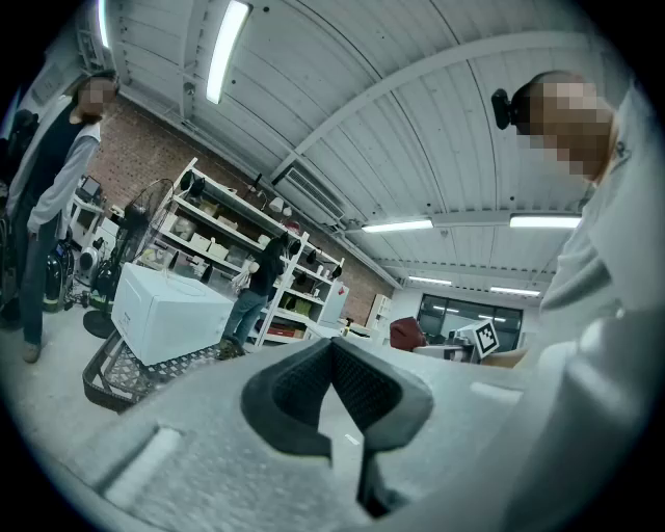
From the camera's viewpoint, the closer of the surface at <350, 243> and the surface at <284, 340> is the surface at <284, 340>.
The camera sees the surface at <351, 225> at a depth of 350 cm.
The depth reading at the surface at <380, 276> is 534 cm.
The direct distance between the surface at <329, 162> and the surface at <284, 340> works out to 292 cm.
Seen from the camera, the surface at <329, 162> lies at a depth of 206 cm.
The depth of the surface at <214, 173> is 203 cm.
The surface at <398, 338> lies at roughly 27 cm from the camera.
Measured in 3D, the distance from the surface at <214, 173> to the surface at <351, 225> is 288 cm.
